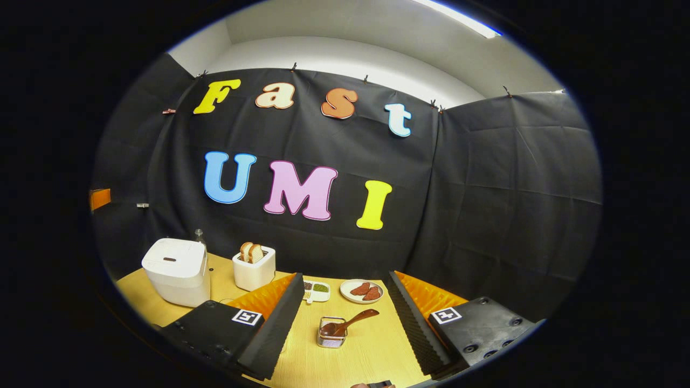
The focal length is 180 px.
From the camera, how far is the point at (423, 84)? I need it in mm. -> 1141 mm.
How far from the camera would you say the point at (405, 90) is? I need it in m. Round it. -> 1.09 m.
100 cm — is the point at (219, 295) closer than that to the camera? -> Yes.
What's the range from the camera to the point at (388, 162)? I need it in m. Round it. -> 0.97 m.
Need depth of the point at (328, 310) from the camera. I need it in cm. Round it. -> 51 cm.
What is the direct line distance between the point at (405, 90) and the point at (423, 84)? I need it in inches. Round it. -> 12 in.
